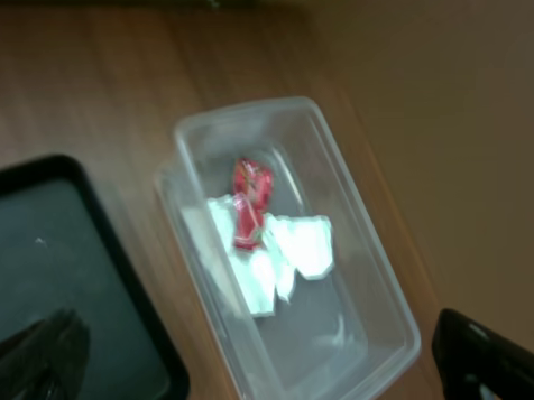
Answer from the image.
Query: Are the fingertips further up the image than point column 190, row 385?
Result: yes
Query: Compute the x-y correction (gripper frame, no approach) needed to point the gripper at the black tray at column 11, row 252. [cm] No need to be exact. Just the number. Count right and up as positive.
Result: [-24, -13]
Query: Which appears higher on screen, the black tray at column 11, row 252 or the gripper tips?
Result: the black tray at column 11, row 252
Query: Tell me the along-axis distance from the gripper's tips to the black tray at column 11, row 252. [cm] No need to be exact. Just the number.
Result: 21
